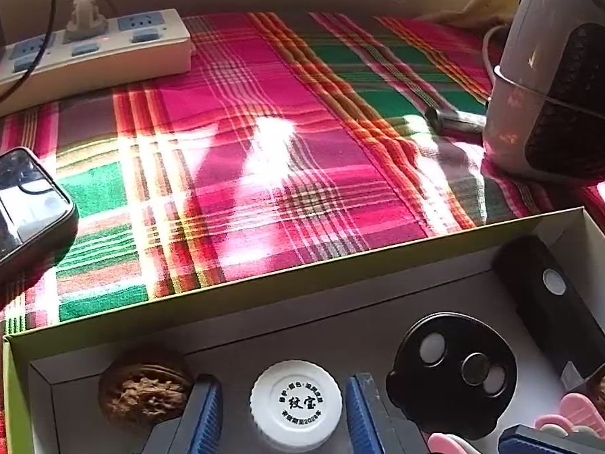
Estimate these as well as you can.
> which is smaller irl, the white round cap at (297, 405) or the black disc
white round cap
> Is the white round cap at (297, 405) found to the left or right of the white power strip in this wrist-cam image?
right
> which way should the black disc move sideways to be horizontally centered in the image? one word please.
left
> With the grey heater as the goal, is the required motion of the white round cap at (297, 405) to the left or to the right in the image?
right
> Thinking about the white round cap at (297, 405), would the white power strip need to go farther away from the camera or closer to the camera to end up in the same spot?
closer
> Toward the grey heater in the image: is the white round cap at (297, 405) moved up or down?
up
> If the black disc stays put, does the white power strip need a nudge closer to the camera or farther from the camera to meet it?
closer
